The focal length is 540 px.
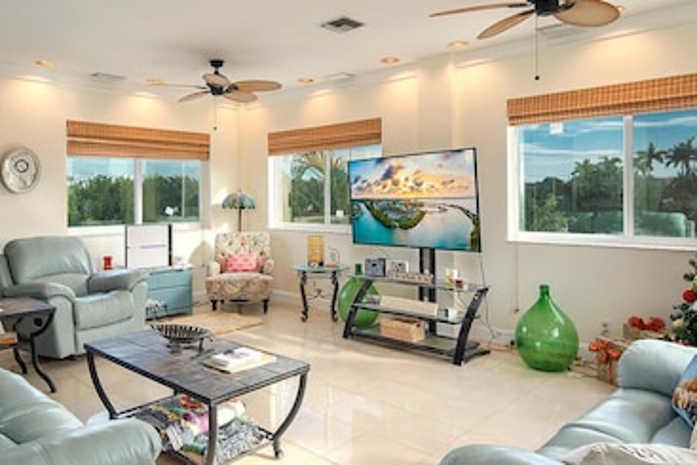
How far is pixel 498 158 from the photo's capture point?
16.4 feet

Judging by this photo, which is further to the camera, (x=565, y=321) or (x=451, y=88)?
(x=451, y=88)

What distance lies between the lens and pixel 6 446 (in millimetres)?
1861

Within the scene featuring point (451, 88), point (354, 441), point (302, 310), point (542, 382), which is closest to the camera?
point (354, 441)

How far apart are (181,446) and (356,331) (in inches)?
109

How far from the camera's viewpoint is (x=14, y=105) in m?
5.05

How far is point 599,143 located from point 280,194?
12.5 ft

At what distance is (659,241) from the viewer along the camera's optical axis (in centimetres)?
433

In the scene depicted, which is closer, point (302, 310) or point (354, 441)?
point (354, 441)

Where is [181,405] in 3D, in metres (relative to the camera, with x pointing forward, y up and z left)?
(3.08, -0.98, 0.97)

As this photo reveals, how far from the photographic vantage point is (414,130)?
218 inches

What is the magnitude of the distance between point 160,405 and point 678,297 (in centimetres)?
370

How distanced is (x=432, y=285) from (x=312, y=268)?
4.77 ft

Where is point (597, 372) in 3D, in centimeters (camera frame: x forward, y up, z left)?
(423, -102, -181)

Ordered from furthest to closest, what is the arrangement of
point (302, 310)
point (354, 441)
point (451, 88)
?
1. point (302, 310)
2. point (451, 88)
3. point (354, 441)

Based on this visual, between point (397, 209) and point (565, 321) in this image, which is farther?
point (397, 209)

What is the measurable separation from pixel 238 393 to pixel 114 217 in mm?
4328

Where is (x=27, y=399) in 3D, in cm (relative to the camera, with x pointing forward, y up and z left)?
(226, -72, 139)

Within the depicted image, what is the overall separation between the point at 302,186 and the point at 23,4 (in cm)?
386

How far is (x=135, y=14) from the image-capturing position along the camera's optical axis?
3664 mm

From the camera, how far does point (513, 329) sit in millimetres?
5015

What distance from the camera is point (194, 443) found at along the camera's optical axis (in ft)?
9.21

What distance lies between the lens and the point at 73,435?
1.59 m
